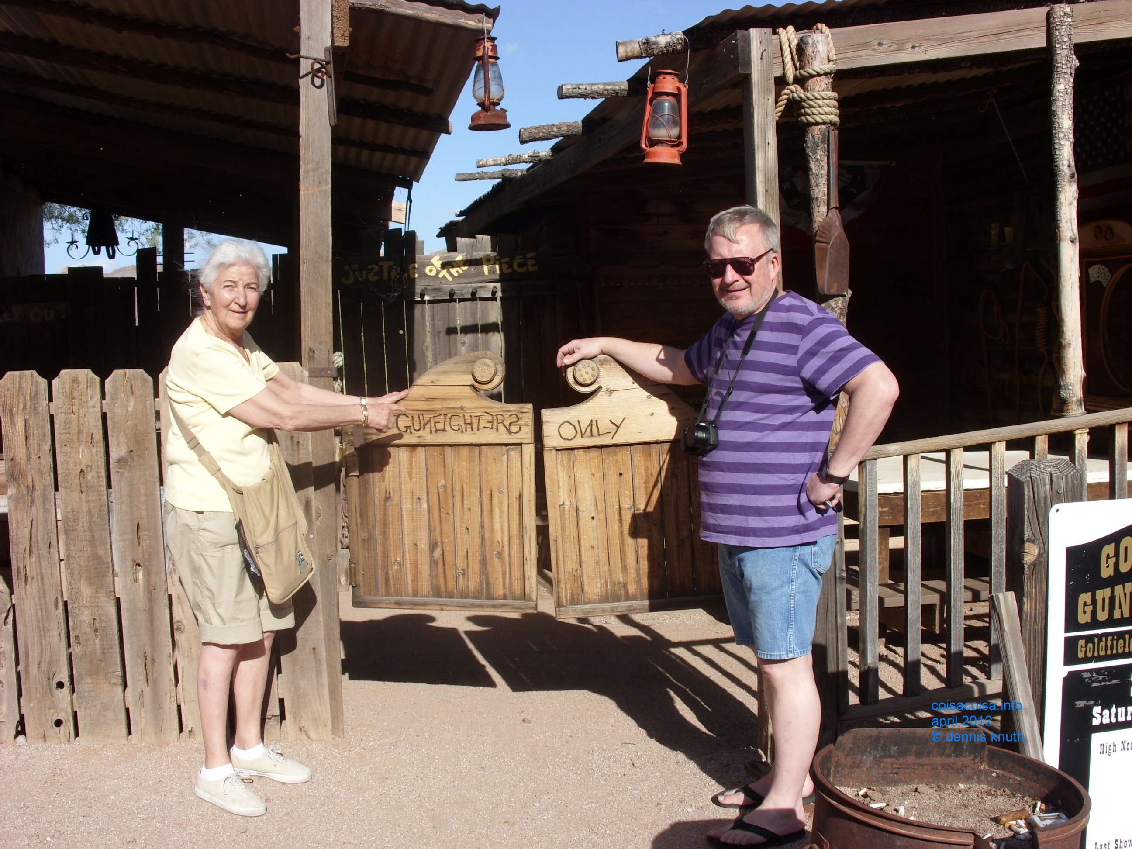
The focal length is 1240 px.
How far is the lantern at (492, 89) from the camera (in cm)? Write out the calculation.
Endpoints: (489, 36), (489, 131)
Real size ~ 29.6 cm
Apparent size = 131 - 36 = 95 px
Distance = focal length * real size / apparent size = 1240 * 29.6 / 95 = 386.4 cm
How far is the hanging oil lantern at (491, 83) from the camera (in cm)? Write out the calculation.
Endpoints: (489, 36), (488, 131)
Real size ~ 29.6 cm
Apparent size = sqrt((489 - 488)**2 + (131 - 36)**2) = 95 px
Distance = focal length * real size / apparent size = 1240 * 29.6 / 95 = 386.4 cm
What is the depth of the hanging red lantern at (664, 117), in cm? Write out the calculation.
Endpoints: (664, 70), (664, 163)
Real size ~ 28.2 cm
Apparent size = 163 - 70 = 93 px
Distance = focal length * real size / apparent size = 1240 * 28.2 / 93 = 376.0 cm
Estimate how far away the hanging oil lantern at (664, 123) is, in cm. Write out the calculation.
Endpoints: (668, 70), (663, 163)
Real size ~ 28.3 cm
Apparent size = sqrt((668 - 663)**2 + (163 - 70)**2) = 93 px
Distance = focal length * real size / apparent size = 1240 * 28.3 / 93 = 377.3 cm
